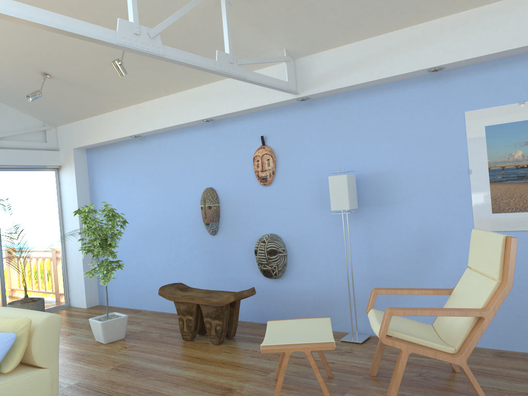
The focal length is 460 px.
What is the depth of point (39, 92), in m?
4.972
